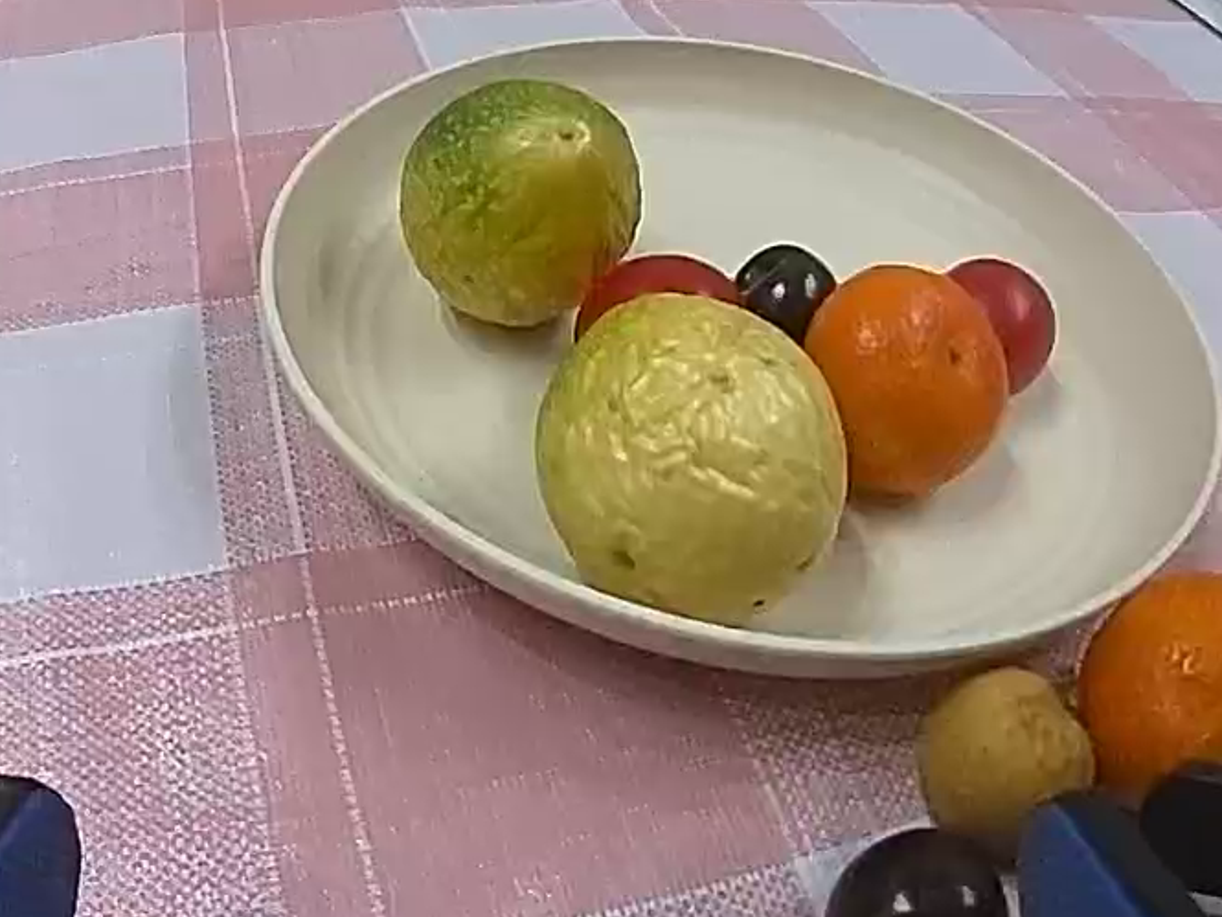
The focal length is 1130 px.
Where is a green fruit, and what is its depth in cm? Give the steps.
Pixel: (519, 203)
Edge pixels: (435, 290), (601, 103)
Size in the image = √((601 - 435)² + (290 - 103)²) = 250 px
Physical size ≈ 4.7 cm
Depth = focal length × physical size / size in the image = 1130 × 4.7 / 250 = 21.2 cm
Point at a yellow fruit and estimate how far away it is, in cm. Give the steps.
Pixel: (690, 460)
Edge pixels: (535, 417), (847, 495)
Size in the image = √((847 - 535)² + (495 - 417)²) = 322 px
Physical size ≈ 4.7 cm
Depth = focal length × physical size / size in the image = 1130 × 4.7 / 322 = 16.5 cm
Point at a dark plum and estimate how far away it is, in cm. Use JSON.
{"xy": [919, 914], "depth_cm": 13.2}
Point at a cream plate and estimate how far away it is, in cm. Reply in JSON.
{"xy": [1028, 177], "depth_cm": 26.3}
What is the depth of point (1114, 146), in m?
0.336
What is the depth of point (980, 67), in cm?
36.9
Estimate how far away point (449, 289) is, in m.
0.215
